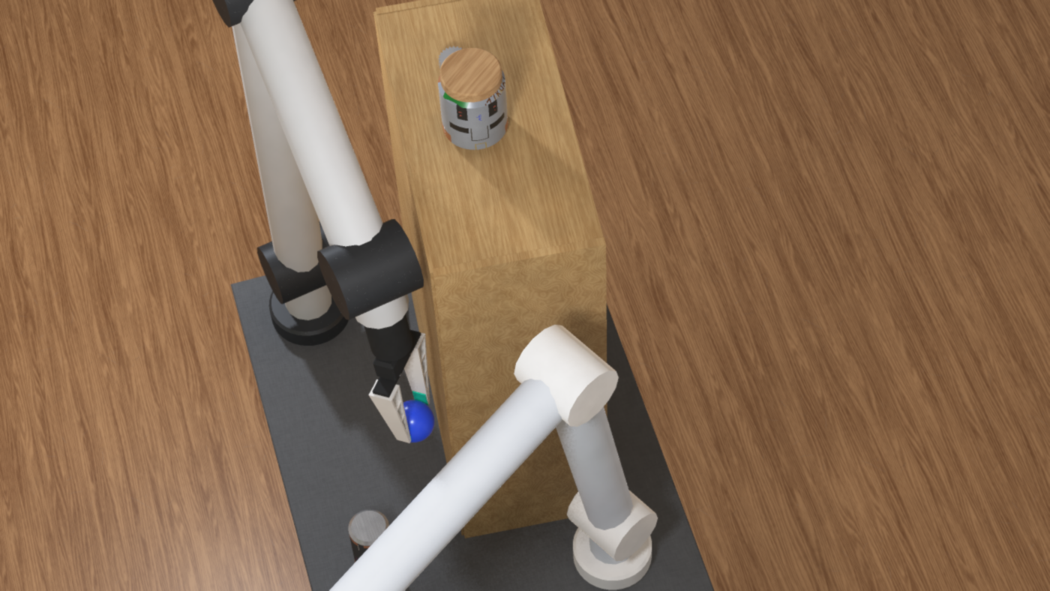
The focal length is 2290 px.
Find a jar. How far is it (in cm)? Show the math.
Position in the image: (472, 99)
Opposite edges: (469, 48), (476, 149)
Span in the image = sqrt((476 - 469)^2 + (149 - 48)^2) = 101 px
Physical span: about 12.0 cm
Distance from the camera = focal length * physical span / span in the image = 2290 * 12.0 / 101 = 272.1 cm
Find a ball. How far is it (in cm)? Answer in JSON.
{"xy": [418, 420], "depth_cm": 284.9}
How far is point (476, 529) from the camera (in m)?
3.077
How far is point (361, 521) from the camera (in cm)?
296.0
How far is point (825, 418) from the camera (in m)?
4.191
